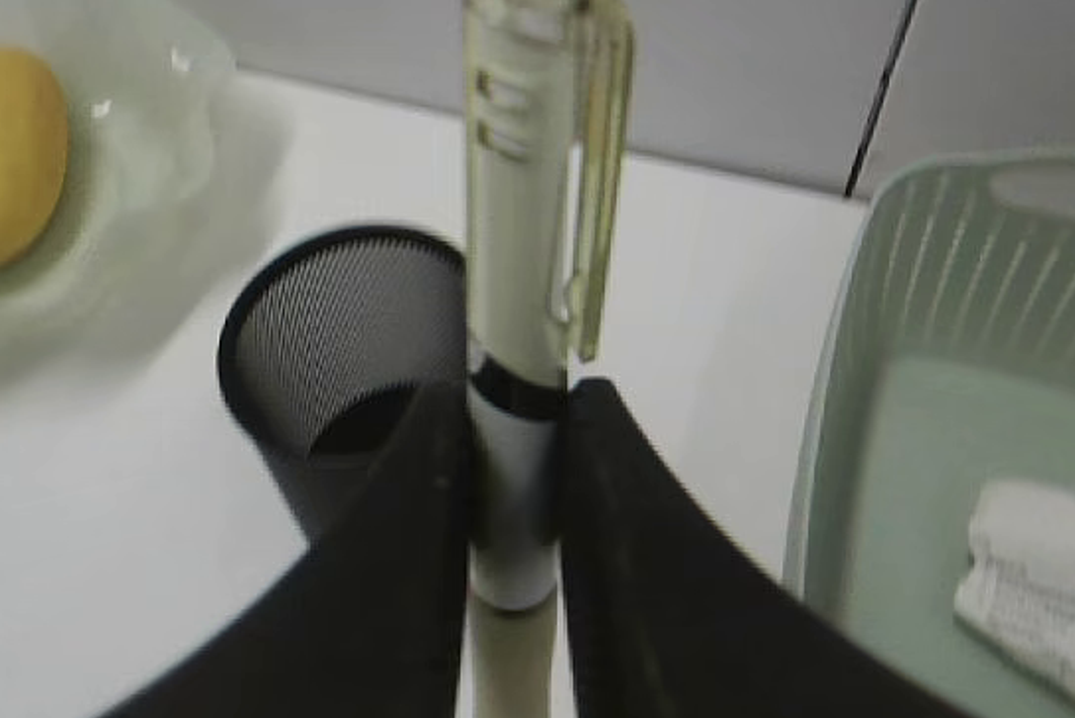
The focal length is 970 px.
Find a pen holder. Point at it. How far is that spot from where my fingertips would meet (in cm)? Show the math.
Where the fingertips would meet: pixel (520, 459), depth ≈ 12.1 cm
Pen holder: pixel (338, 353), depth ≈ 34.7 cm
Forward = object depth - fingertip depth = 34.7 - 12.1 = 22.6 cm
Right of the fingertips ≈ -6.7 cm
Down from the fingertips ≈ 0.9 cm
Distance = √(forward² + right² + down²) = √(22.6² + (-6.7)² + 0.9²) = 23.6 cm
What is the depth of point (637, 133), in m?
0.457
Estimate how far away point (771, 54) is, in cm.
40.2
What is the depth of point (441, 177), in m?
0.441
